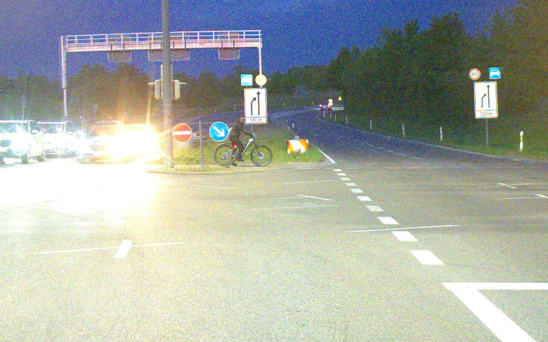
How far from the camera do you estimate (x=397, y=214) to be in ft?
72.8

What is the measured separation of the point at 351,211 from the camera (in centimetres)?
2288

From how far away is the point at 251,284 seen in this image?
12.4 meters

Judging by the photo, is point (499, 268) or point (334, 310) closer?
point (334, 310)

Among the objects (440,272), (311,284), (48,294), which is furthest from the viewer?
(440,272)

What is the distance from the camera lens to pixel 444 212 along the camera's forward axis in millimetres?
22833

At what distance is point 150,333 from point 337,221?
37.0 feet

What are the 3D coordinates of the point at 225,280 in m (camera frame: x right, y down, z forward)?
(-0.47, 1.07, 12.76)

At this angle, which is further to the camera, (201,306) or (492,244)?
(492,244)

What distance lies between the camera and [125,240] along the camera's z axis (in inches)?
681

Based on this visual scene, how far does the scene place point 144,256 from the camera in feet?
49.5

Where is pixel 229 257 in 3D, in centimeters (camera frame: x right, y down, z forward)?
(-52, 99, 1502)

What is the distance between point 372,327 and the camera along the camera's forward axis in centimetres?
974

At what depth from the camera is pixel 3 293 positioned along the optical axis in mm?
11752

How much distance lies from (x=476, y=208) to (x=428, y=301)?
12.9m

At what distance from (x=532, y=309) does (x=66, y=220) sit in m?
11.6

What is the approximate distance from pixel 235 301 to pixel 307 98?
6180 centimetres

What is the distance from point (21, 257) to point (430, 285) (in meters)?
5.10

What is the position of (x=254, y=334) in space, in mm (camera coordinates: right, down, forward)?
(-140, 1181, 9532)

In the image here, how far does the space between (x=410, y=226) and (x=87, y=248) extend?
559cm

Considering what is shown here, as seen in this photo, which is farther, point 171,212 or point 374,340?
point 171,212

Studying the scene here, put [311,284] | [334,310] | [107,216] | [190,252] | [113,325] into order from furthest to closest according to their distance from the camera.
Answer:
1. [107,216]
2. [190,252]
3. [311,284]
4. [334,310]
5. [113,325]

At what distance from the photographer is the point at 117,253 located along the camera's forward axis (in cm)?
1559
